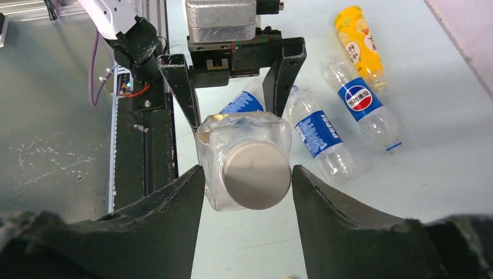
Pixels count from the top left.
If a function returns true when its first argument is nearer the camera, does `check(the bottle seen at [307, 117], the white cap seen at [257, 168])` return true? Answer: No.
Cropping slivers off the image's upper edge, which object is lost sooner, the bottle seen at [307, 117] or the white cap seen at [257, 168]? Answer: The bottle.
